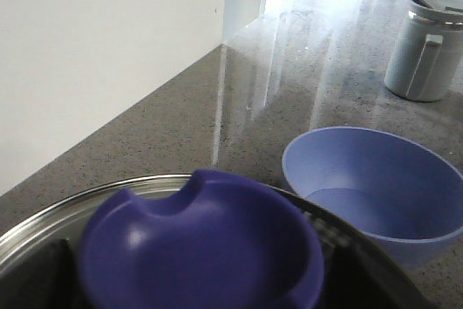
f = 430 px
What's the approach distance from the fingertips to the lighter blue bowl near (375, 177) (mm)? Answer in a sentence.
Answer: Moving straight along its axis, the tool tip reaches the level of the lighter blue bowl near (375, 177) after 286 millimeters.
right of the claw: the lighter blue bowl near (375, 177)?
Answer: yes
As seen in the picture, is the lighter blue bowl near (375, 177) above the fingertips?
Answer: Yes.
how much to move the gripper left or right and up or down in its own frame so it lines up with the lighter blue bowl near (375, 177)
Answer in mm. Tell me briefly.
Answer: You'd move 171 millimeters right and 102 millimeters down.
